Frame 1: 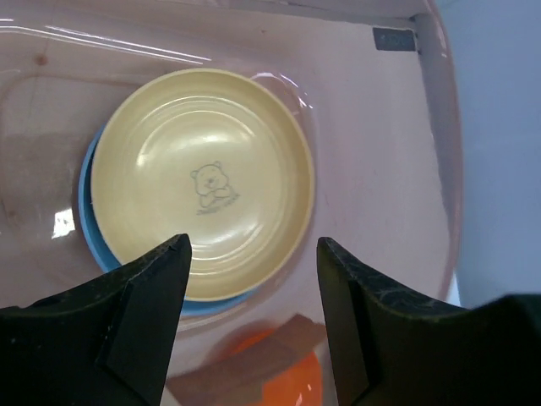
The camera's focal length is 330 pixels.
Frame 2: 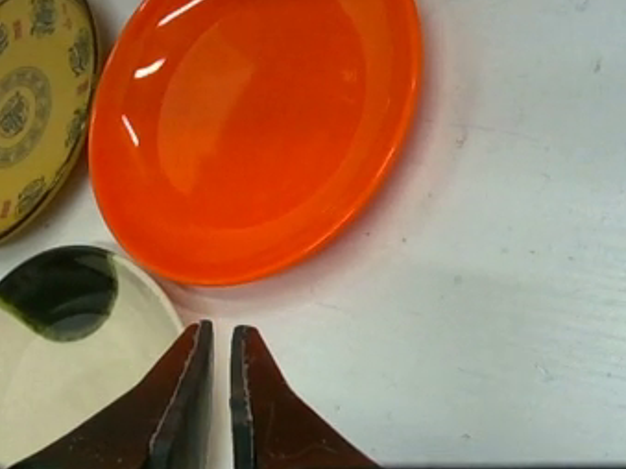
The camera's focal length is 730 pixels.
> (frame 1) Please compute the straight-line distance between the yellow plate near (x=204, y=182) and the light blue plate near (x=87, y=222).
10 cm
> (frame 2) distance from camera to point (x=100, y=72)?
34 cm
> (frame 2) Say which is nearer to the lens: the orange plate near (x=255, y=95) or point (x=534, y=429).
point (x=534, y=429)
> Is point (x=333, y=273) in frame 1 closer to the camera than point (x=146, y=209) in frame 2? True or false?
true
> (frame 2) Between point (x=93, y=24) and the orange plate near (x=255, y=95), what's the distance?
10 cm
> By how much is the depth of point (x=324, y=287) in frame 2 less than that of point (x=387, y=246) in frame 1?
22 cm
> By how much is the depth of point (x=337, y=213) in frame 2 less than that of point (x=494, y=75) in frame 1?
27 cm
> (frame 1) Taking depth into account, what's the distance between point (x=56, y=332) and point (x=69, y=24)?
29 cm
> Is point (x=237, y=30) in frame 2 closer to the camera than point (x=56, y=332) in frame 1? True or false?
false
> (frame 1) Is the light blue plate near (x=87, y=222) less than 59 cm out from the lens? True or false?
true
